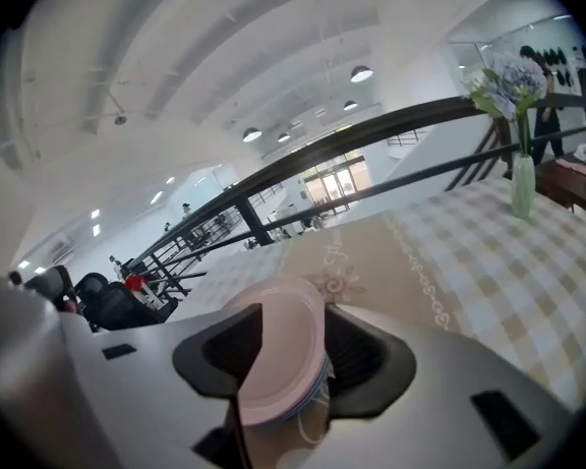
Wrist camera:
Seen from the camera, which is farther off, the spot at (332, 93) or the pink plate near (281, 363)?
1. the pink plate near (281, 363) 2. the spot at (332, 93)
2

Tell me the distance from the viewpoint to the spot at (273, 295).
1. 44.6 cm 2. 19.7 cm 3. 29.6 cm
3

How far into the scene is the spot at (377, 312), counting from the camera?
1. 10.5 cm 2. 20.1 cm 3. 74.4 cm 4. 38.7 cm
2

How far off is the spot at (418, 136) from whoever took this picture?
1. 332.0 cm 2. 161.9 cm
1

dist the spot at (217, 272) to the pink plate near (281, 363)?
1. 9.5 cm 2. 51.9 cm 3. 29.5 cm 4. 16.7 cm
2

Is the spot at (304, 345) located more distant from the camera compared to the spot at (217, 272)?
1. Yes 2. No
2

In this picture, how far from the camera is the spot at (354, 256)?
1. 6.3 cm 2. 19.1 cm 3. 11.0 cm 4. 33.3 cm
4

Calculate the distance from the spot at (377, 312) to the spot at (304, 345).
1. 2.6 cm 2. 4.3 cm 3. 11.9 cm 4. 7.2 cm
3

